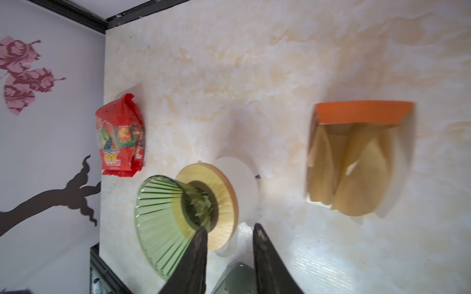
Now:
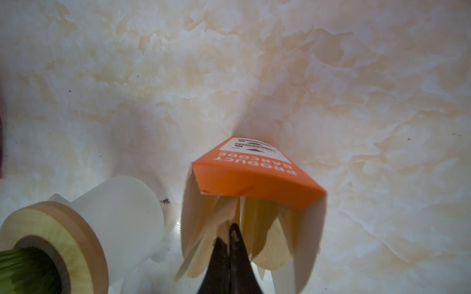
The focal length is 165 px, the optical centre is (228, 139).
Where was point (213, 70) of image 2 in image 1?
[294, 70]
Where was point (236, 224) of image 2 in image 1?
moved
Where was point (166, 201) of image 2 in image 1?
[258, 176]
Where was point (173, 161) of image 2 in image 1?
[263, 145]
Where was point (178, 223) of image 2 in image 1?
[268, 193]
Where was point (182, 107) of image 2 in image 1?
[270, 102]
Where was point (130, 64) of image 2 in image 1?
[229, 78]
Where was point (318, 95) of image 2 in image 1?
[399, 74]
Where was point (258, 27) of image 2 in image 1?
[333, 29]
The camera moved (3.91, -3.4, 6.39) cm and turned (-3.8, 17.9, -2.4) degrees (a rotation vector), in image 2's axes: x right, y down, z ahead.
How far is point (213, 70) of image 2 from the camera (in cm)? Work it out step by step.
Match in image 1: (294, 70)
Lens distortion: small
With the camera's turn undone = (294, 70) rotated by (3.8, -17.9, 2.4) degrees = (243, 64)
Parallax in x = 243 - 213 = 30 px
Pixels from centre = 243 - 228 = 15 px
Depth = (focal length * move right - pixels from centre * move ahead) / parallax = (165 * 3.91 - 15 * 6.39) / 30 = (645.15 - 95.85) / 30 = 549.3 / 30 = 18.3 cm
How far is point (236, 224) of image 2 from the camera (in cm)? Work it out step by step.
Match in image 1: it moved, so can't triangulate
Estimated depth ~ 9.0 cm
